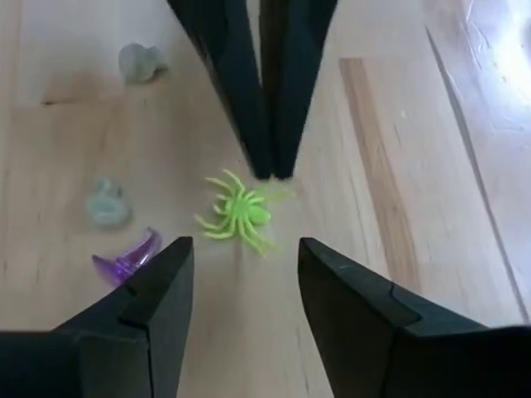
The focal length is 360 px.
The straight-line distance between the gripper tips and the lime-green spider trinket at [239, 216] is 22 millimeters.
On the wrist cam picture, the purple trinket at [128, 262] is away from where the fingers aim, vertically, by 7 millimeters down.
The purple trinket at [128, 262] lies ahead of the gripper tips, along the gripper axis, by 9 millimeters.
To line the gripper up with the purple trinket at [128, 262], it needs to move 41 millimeters to the left.
